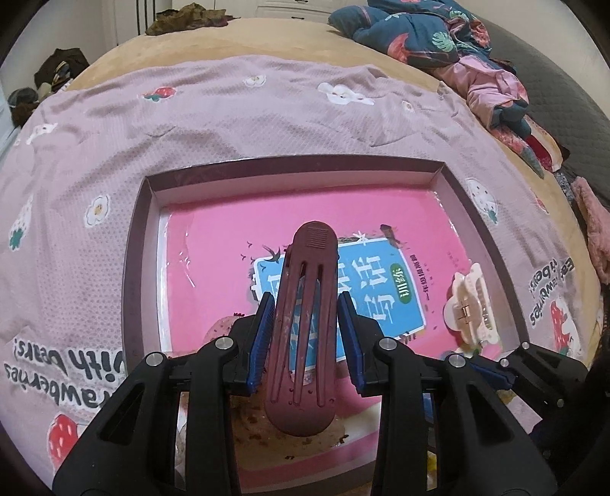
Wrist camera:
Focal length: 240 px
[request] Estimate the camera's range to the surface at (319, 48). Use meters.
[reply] about 0.528m
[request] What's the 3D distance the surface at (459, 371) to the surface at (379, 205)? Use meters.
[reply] about 0.180m
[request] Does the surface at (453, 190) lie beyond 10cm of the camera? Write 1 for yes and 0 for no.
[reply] 1
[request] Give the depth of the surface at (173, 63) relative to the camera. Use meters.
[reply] about 0.352m
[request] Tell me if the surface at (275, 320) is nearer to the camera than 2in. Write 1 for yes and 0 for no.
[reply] 0
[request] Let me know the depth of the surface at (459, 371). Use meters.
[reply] about 0.057m
